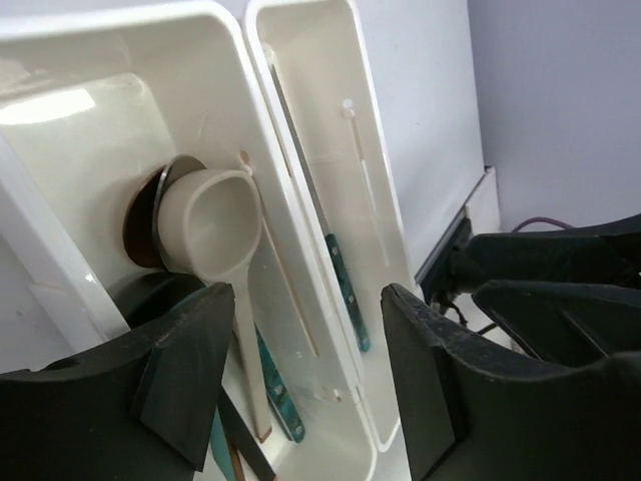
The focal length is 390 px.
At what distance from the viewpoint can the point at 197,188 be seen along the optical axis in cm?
15.0

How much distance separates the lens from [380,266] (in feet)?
0.975

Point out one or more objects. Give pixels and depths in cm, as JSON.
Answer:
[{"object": "white spoon", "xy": [212, 232], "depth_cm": 16.7}, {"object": "teal-handled utensil", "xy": [272, 379], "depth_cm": 24.0}]

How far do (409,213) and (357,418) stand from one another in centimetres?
24.8

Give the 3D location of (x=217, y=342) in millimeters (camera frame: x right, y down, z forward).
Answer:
(-35, 32, 129)

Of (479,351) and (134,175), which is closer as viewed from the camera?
(479,351)

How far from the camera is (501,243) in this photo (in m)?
0.211

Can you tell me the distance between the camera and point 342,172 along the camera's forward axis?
0.269m

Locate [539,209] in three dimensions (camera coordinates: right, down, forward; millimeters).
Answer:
(403, -68, 726)

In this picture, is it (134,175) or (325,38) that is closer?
(134,175)

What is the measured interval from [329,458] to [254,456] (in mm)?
56

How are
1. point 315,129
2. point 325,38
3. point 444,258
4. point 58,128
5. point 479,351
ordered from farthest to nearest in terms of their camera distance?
point 444,258 → point 315,129 → point 325,38 → point 58,128 → point 479,351

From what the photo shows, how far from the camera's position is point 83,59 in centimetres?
12.8

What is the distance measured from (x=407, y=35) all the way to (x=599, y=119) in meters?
0.399

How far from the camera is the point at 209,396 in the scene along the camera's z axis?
12.0 cm

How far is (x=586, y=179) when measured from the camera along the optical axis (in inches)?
26.05

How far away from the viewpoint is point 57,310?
0.466ft

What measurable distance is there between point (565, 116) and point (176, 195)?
2.252 ft
